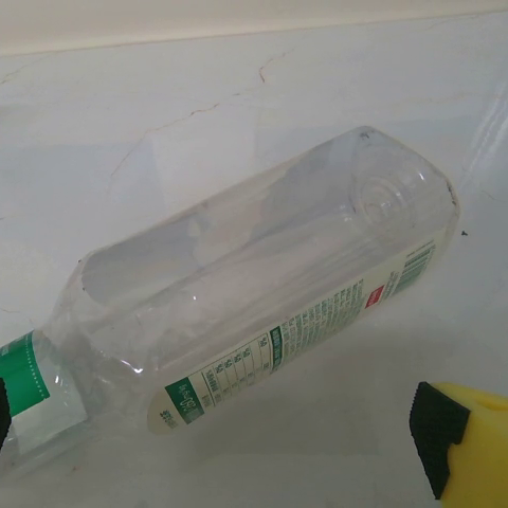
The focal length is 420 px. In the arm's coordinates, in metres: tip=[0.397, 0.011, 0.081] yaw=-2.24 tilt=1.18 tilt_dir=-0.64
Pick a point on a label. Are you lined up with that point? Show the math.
Label: at (13, 362)
Spot straight below the gripper: (223, 475)
Gap right in the image ≈ -0.062 m
Gap up in the image ≈ 0.021 m
Image right, in the arm's axes = (cos(yaw), sin(yaw)) = (cos(-2.24), sin(-2.24)) = (-0.620, -0.784)
Image up, in the arm's axes = (-sin(yaw), cos(yaw)) = (0.784, -0.620)
Move = gap right × image right + gap up × image up = -0.062 × (-0.620, -0.784) + 0.021 × (0.784, -0.620) = (0.055, 0.036) m
Goal = tip + move = (0.397, 0.011) + (0.055, 0.036) = (0.452, 0.047) m
Distance to move = √(0.055² + 0.036²) = 0.066 m
Lined up (within 0.02 m)? 0.066 ≥ 0.02, so no
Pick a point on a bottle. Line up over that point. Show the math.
Bottle: at (174, 349)
Spot straight below the gripper: (223, 475)
Gap right in the image ≈ -0.011 m
Gap up in the image ≈ 0.022 m
Image right, in the arm's axes = (cos(yaw), sin(yaw)) = (cos(-2.24), sin(-2.24)) = (-0.620, -0.784)
Image up, in the arm's axes = (-sin(yaw), cos(yaw)) = (0.784, -0.620)
Move = gap right × image right + gap up × image up = -0.011 × (-0.620, -0.784) + 0.022 × (0.784, -0.620) = (0.024, -0.005) m
Goal = tip + move = (0.397, 0.011) + (0.024, -0.005) = (0.421, 0.006) m
Distance to move = √(0.024² + (-0.005)²) = 0.025 m
Lined up before the move (within 0.02 m)? 0.025 ≥ 0.02, so no
